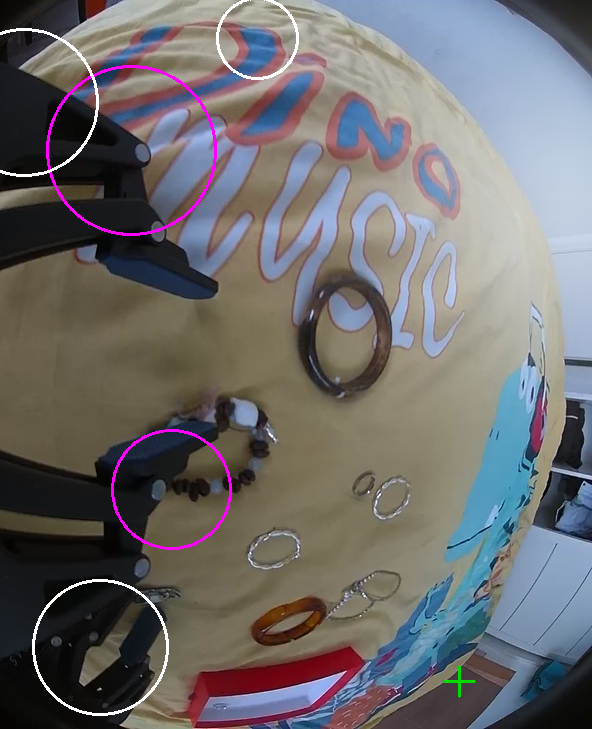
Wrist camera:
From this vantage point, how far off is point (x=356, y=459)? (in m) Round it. 0.18m
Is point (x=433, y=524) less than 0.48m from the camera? yep
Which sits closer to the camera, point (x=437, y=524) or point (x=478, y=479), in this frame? point (x=437, y=524)
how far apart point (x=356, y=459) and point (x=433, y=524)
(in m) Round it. 0.17m
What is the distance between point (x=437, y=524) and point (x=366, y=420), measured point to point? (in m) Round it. 0.19m
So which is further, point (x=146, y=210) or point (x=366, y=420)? point (x=366, y=420)
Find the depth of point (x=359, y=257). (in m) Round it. 0.17m
